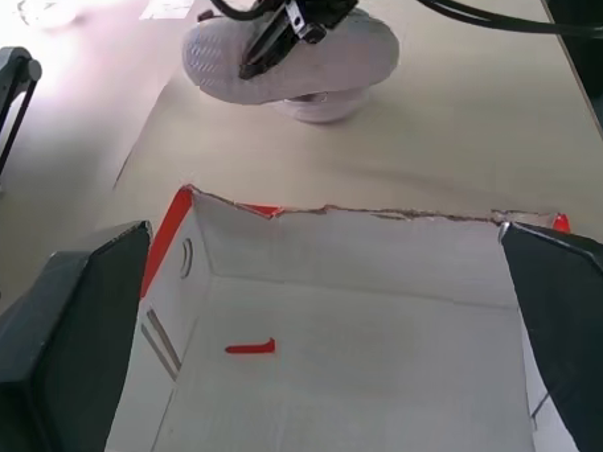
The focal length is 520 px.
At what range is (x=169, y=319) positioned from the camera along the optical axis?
28.5 centimetres

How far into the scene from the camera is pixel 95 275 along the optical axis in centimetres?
7.6

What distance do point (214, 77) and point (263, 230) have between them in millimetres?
149

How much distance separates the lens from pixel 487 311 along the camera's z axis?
31.9 centimetres

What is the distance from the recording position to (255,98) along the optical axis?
0.393 m

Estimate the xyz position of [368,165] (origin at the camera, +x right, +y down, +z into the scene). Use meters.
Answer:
(0.051, -0.047, 0.408)

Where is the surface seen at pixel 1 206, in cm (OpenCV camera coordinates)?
(-23.5, -1.5, 39.5)

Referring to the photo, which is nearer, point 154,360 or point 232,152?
point 154,360

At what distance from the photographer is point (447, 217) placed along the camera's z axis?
27.0cm

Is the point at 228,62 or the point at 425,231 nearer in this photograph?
the point at 425,231

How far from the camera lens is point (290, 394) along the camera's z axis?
289 millimetres

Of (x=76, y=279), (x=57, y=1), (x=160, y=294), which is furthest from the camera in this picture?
(x=57, y=1)

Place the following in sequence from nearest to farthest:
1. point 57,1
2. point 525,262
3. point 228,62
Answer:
point 525,262 < point 228,62 < point 57,1

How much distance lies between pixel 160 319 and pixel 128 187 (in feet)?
0.548

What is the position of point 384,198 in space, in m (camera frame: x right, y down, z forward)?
(0.060, -0.020, 0.384)

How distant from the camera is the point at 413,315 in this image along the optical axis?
320 mm

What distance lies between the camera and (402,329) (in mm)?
313

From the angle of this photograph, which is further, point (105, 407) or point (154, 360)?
point (154, 360)

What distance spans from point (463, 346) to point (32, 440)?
275mm

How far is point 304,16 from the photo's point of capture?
1.084ft

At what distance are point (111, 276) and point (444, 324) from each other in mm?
264

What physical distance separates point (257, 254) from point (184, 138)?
0.174 meters

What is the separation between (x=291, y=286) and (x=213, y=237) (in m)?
0.063
